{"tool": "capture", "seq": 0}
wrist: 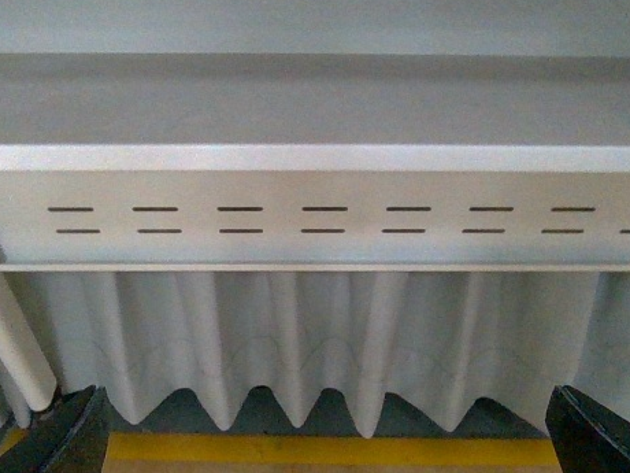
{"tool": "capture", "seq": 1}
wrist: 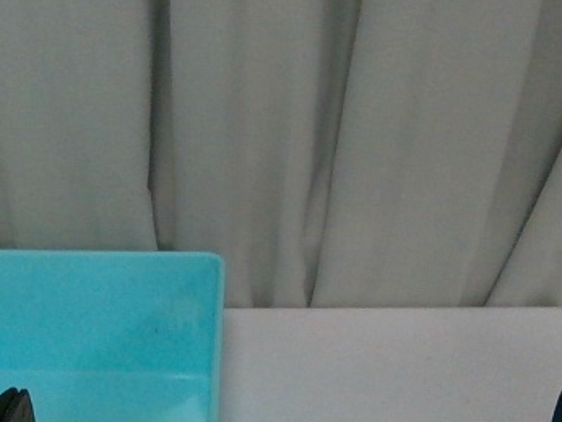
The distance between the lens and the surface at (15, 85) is 407 mm.
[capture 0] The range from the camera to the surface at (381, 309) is 657 mm.
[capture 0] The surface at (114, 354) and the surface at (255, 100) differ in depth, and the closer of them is the surface at (255, 100).
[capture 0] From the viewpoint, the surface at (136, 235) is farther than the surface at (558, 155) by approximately 132 mm.
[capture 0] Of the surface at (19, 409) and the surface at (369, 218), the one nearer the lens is the surface at (369, 218).
